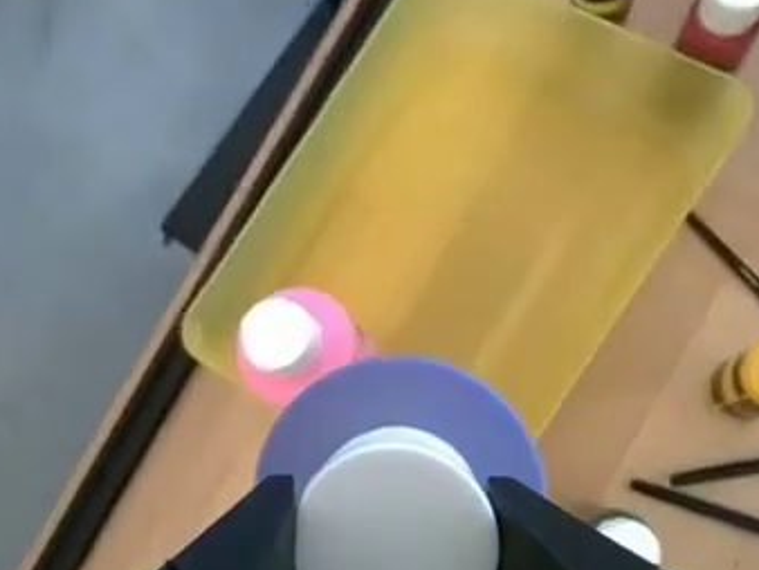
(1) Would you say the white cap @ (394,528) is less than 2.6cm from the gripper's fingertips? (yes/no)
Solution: yes
